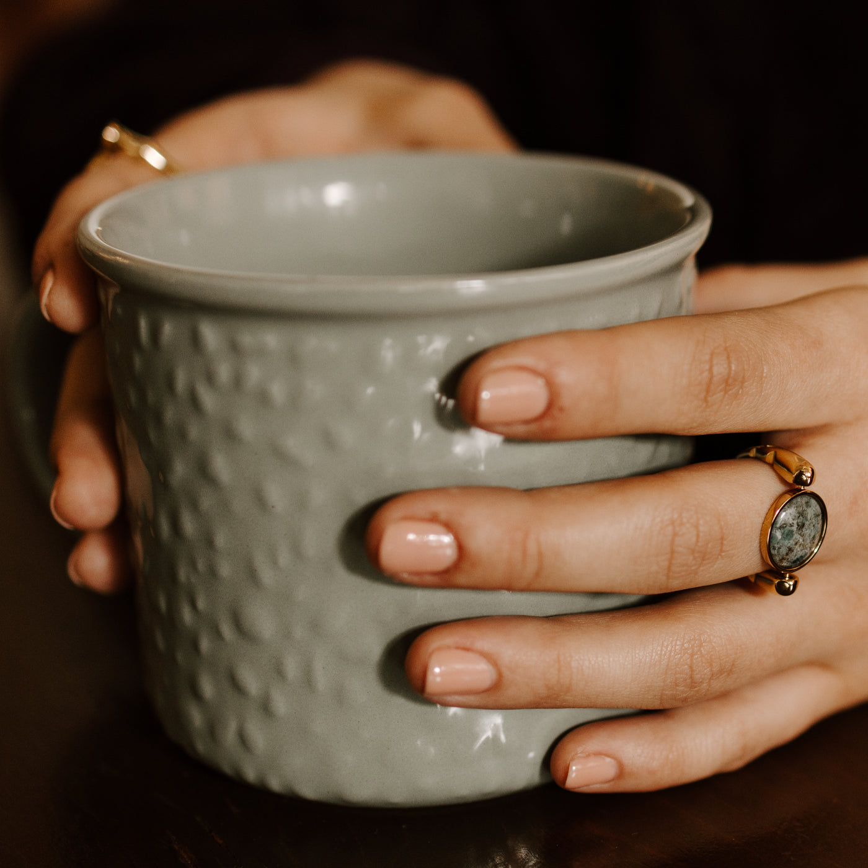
Estimate the distance between the camera and the gold ring at (789,521). In cm, please. Digits only. -> 20.9
What's the straight distance from the gray ceramic mug at (345,425) over to the mug rim at (398,286), in cm? Digits only. -> 2.2
Is the separation between the gray ceramic mug at (345,425) and the camera under 30 centimeters? -> Yes.
Answer this for the image: the green speckled gemstone at (797,531) closer to the camera than the mug rim at (398,286)? -> No.
How far into the scene is the spot at pixel (163,488), counting from the camera, in cm? Digits only. -> 19.7
Distance of the spot at pixel (276,696) from the lens, in cm? Digits only. -> 19.6
Estimate the distance between the camera and the spot at pixel (137,402). In cm, please. Digits only. -> 19.7
